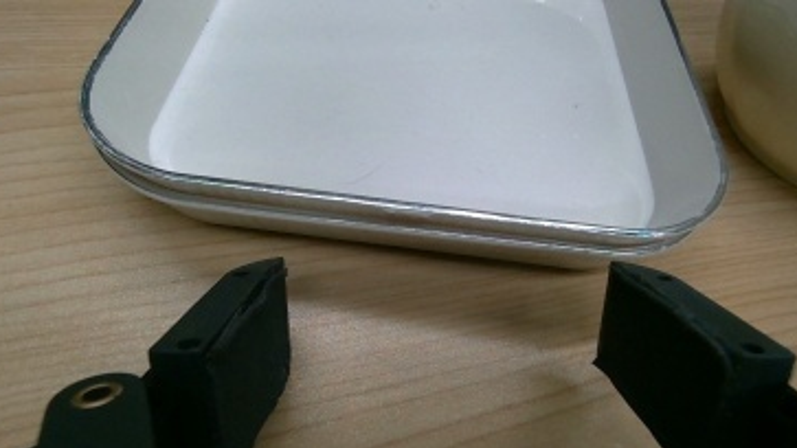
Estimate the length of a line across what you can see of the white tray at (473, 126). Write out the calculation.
Real span ≈ 14.7 cm
Opposite edges: (91, 132), (714, 132)
Apparent span = 714 - 91 = 623 px
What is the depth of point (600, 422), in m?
0.106
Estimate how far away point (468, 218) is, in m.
0.098
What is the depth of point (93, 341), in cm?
10.3
